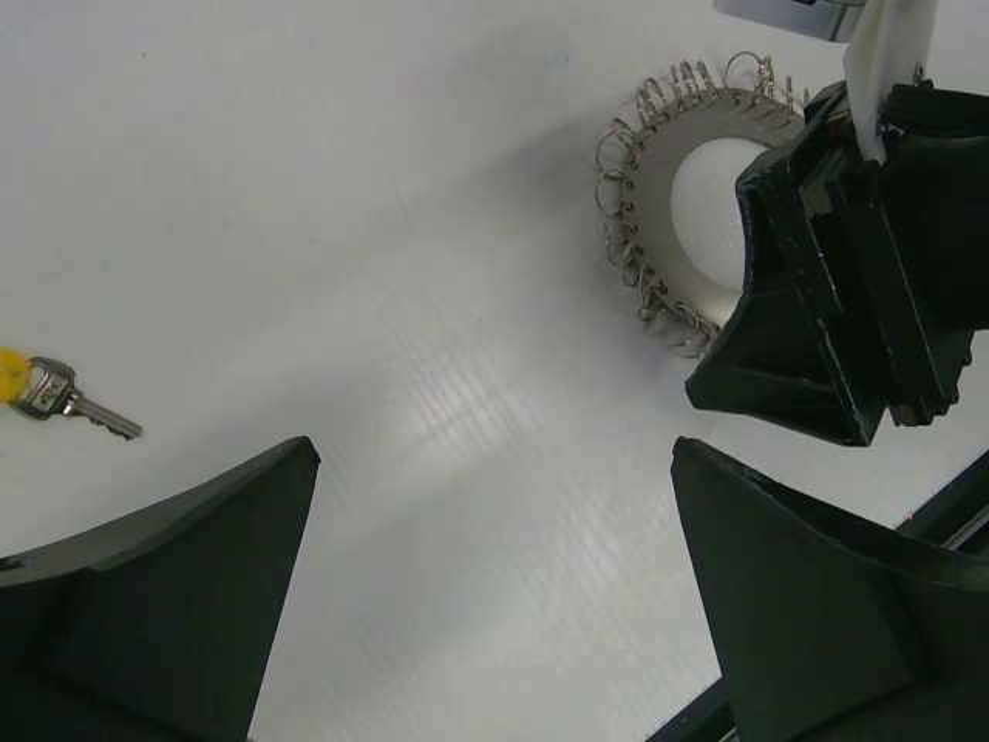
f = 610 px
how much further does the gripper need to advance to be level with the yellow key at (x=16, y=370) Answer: Something like 7.3 cm.
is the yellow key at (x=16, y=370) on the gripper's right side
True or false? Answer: False.
